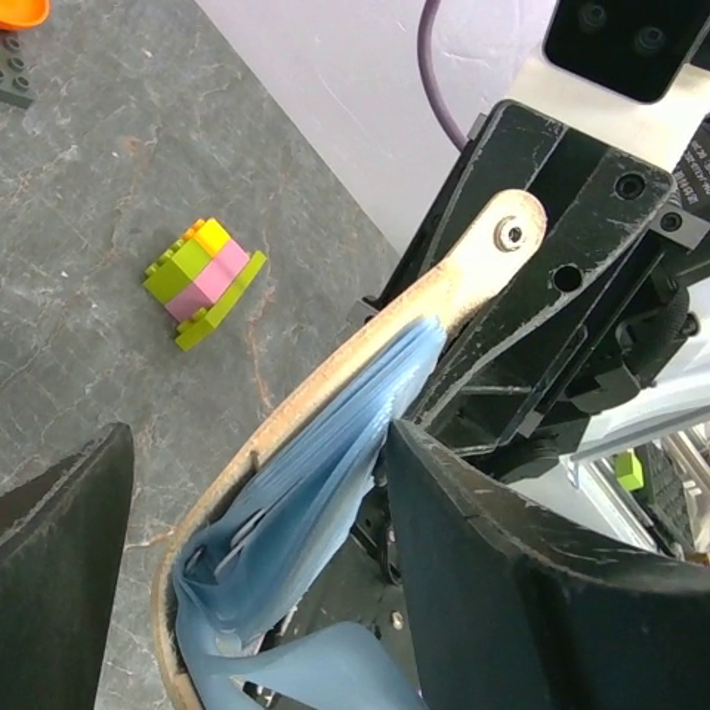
To reach the small coloured brick block @ (184, 259), the beige cover @ (475, 272) would have to move horizontally in the image, toward the left.
Pushing the small coloured brick block @ (184, 259) to the beige cover @ (475, 272) moves it, in depth from the camera, closer
